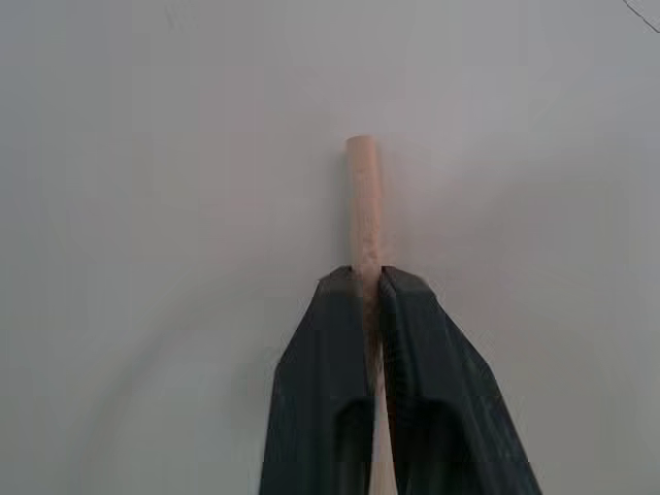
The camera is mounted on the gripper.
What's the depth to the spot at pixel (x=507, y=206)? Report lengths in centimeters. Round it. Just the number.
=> 11
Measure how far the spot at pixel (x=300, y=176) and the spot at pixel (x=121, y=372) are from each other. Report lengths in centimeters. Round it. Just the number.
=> 7
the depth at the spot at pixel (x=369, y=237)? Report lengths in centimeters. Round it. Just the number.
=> 9
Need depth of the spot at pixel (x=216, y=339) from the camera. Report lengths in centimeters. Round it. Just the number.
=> 11
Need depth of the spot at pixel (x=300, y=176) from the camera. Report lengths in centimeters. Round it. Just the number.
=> 11
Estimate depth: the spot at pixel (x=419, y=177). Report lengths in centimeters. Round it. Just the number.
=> 11
